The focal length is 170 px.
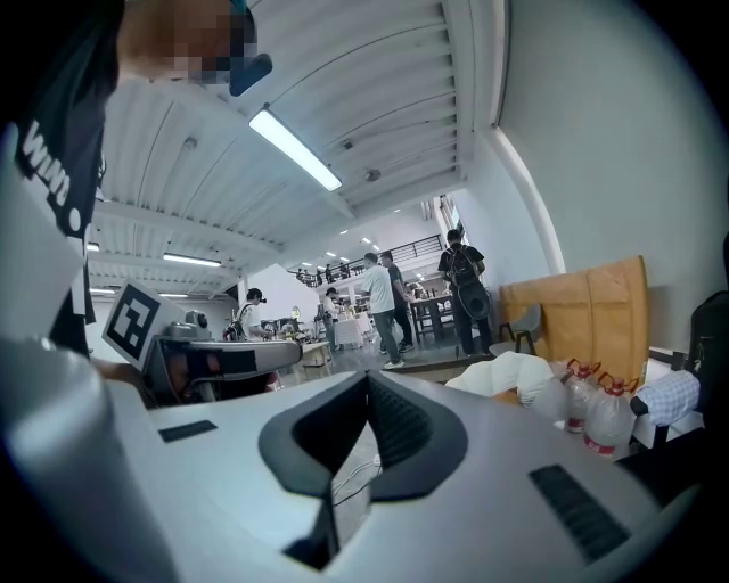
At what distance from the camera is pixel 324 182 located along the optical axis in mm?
1733

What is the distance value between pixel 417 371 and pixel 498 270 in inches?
71.62

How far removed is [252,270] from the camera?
3998 millimetres

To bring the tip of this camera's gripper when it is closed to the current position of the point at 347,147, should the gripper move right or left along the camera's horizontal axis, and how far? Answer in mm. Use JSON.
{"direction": "left", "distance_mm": 184}

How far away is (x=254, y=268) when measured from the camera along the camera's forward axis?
397.1 cm

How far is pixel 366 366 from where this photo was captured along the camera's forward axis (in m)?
2.642

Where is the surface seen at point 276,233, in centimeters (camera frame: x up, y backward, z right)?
(104.9, -312.3, -176.9)

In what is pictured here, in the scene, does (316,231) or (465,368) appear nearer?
(465,368)

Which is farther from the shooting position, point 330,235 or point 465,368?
point 330,235

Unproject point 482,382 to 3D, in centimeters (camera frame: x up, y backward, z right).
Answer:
(-68.5, -99.6, 84.0)

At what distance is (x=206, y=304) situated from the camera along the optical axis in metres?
4.010

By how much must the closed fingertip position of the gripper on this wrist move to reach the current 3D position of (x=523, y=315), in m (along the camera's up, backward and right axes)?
(-0.241, -1.236, 1.587)

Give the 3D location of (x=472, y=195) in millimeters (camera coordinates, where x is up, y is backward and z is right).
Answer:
(1419, -2230, 1662)

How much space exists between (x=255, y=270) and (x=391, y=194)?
3669mm

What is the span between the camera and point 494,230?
6.133 ft

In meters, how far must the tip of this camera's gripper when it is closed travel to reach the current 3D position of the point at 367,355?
3.228

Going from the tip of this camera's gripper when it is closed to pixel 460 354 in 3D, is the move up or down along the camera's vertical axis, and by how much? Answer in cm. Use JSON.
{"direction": "down", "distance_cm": 89.0}

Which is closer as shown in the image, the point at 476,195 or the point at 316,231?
the point at 476,195

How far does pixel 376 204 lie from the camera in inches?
107.90

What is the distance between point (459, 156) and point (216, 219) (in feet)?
12.132

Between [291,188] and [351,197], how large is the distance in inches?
37.98

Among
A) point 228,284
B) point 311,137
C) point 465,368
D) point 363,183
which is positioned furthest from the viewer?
point 228,284

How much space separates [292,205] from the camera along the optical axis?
2.427 meters

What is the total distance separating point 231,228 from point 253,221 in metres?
0.451

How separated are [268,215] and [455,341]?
3727 mm

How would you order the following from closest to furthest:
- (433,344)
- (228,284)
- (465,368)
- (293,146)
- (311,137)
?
(293,146) < (311,137) < (465,368) < (433,344) < (228,284)

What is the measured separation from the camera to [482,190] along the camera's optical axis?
1830mm
